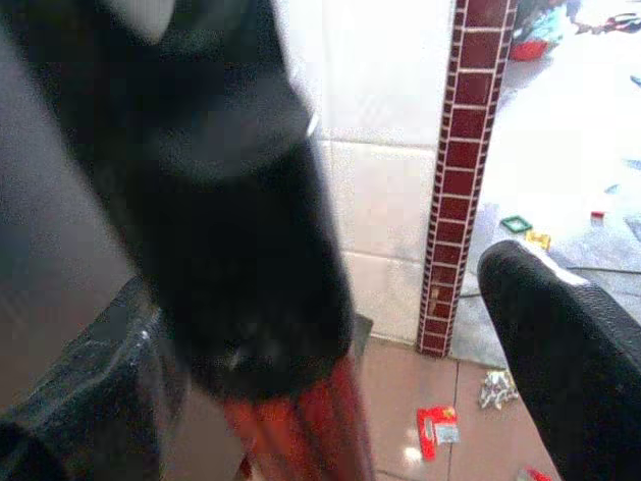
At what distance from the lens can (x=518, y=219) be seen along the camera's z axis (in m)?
1.320

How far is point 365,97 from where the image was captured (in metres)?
0.643

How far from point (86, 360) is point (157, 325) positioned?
0.039ft

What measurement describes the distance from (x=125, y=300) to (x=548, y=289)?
0.255 ft

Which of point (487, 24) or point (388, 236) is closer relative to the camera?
point (487, 24)

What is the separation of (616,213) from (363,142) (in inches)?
41.89

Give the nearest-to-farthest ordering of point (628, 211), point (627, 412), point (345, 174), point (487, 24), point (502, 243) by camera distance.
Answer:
point (627, 412)
point (502, 243)
point (487, 24)
point (345, 174)
point (628, 211)

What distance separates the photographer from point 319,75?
649 mm

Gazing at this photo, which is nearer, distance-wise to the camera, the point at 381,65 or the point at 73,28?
the point at 73,28

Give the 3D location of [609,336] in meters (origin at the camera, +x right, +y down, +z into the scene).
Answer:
(0.044, 0.015, 0.062)

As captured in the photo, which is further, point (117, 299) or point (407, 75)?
point (407, 75)

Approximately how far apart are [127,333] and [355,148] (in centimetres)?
66.5

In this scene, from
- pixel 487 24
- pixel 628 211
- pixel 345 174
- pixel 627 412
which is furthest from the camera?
pixel 628 211

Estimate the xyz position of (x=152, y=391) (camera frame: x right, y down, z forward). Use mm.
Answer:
(-28, 25, 70)

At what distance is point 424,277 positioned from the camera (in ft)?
2.686

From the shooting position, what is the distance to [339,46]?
61.0cm

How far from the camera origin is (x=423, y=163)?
67.6cm

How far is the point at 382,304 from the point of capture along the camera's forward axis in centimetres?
91.6

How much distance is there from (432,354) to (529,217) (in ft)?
2.148

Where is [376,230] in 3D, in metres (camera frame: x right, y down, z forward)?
(0.108, -0.019, 0.798)

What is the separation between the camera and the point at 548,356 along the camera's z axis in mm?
73

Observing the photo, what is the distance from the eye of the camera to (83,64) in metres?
0.071
